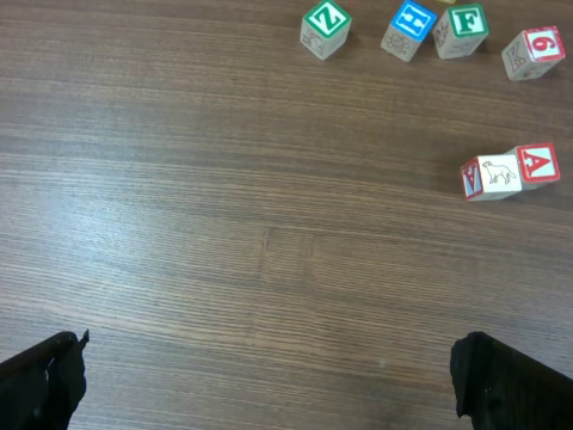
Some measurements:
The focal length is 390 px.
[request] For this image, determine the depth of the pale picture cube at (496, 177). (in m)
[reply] roughly 0.298 metres
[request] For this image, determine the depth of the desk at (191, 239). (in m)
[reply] roughly 0.312 metres
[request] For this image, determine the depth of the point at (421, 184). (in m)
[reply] roughly 0.327 metres
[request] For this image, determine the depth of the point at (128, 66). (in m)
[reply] roughly 0.342 metres
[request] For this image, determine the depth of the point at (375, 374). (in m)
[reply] roughly 0.294 metres
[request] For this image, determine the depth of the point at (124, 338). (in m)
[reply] roughly 0.294 metres
